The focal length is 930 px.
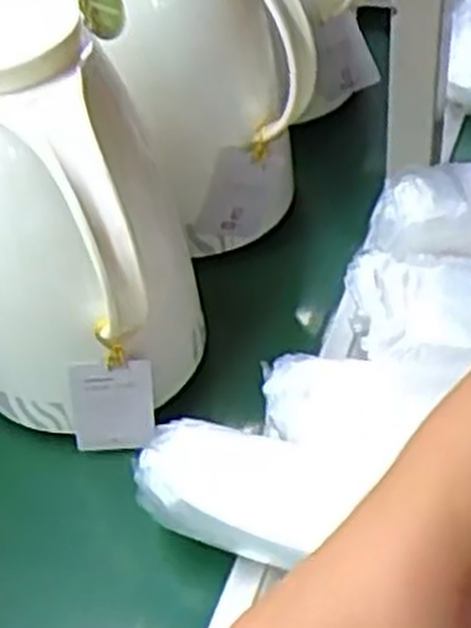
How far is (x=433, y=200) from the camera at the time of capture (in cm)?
57.9

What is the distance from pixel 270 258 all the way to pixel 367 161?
128 mm

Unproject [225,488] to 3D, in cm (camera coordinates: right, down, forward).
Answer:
(-0.6, 9.8, 51.6)

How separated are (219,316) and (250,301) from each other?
0.032m

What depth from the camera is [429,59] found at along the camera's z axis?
0.600 meters

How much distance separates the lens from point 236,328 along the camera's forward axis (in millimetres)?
747

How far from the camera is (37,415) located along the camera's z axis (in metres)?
0.606

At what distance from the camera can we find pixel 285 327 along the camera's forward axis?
2.568 ft

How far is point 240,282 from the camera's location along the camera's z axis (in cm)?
74.7

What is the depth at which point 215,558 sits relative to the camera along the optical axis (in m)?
0.536

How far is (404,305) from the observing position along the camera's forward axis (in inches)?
21.15

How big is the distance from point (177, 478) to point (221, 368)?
229mm

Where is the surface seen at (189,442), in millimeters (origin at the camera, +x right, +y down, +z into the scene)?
(-26, 73, 528)

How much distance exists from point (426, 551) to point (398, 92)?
42.3 cm

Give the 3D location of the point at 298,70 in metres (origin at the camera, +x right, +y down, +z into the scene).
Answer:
(0.042, -0.159, 0.636)

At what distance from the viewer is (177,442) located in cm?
52.6
